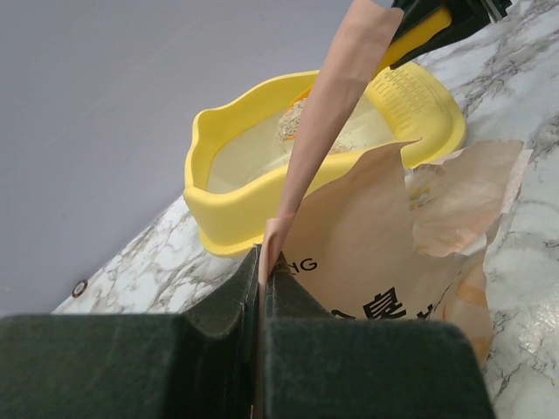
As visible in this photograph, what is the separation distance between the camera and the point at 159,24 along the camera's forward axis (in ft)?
1.94

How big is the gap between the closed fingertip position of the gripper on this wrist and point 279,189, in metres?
0.23

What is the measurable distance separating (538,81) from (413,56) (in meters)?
0.27

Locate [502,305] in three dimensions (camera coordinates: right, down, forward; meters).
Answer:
(0.207, 0.087, 0.318)

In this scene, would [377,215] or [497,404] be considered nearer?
[377,215]

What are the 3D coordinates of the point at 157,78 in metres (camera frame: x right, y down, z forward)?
(-0.229, -0.249, 0.628)

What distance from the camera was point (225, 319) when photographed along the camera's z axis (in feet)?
0.25

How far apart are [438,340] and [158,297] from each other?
0.59 m

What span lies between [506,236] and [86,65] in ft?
2.15

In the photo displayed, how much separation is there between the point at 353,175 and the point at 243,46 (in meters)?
0.64

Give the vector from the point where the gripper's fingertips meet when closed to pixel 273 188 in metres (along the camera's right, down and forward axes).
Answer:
(-0.002, -0.046, 0.223)

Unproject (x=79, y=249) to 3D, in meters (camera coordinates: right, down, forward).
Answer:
(-0.412, 0.072, 0.689)

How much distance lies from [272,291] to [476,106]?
1.678 ft

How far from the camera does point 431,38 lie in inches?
11.96

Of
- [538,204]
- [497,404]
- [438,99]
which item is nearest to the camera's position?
[497,404]

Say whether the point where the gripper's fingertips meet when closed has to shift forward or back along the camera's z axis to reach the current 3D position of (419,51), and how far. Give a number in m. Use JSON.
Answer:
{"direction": "forward", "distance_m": 0.165}

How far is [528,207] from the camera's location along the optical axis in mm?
362

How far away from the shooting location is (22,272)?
25.65 inches

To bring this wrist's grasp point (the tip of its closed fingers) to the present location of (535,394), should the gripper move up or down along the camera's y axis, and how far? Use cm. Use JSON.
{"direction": "down", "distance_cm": 12.5}

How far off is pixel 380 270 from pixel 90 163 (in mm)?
633

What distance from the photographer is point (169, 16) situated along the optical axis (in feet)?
1.95

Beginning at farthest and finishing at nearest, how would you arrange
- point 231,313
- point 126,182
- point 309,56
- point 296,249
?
1. point 309,56
2. point 126,182
3. point 296,249
4. point 231,313

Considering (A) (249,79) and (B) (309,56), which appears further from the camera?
(B) (309,56)

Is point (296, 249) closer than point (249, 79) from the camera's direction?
Yes

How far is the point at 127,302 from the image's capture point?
0.60 meters

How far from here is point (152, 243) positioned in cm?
67.9

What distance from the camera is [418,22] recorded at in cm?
28.7
